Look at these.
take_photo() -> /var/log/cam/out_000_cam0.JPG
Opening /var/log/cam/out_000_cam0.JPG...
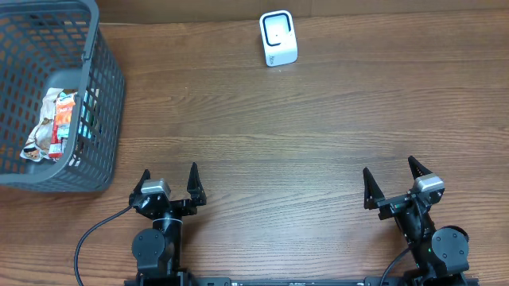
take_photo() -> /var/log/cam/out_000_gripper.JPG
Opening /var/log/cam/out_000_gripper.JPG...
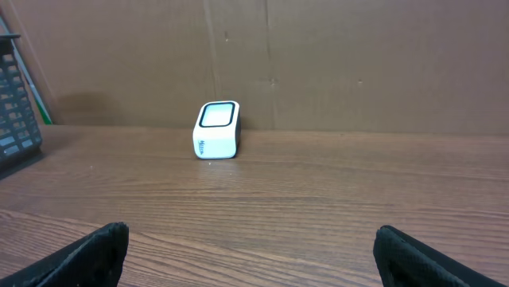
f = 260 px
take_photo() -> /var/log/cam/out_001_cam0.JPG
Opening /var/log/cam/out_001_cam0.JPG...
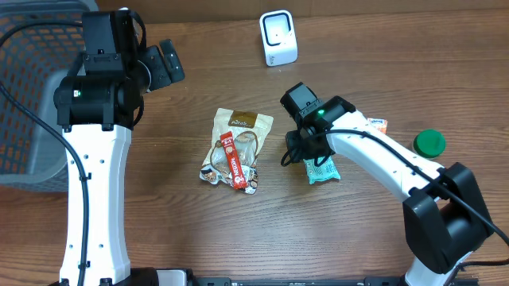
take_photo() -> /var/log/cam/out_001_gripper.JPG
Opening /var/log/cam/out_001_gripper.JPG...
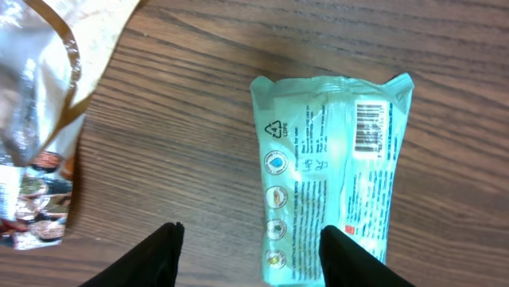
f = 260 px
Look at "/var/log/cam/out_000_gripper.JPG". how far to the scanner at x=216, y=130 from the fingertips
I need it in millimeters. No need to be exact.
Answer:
440 mm
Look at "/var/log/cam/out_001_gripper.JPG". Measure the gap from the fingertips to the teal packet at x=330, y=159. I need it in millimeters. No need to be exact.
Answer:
69 mm
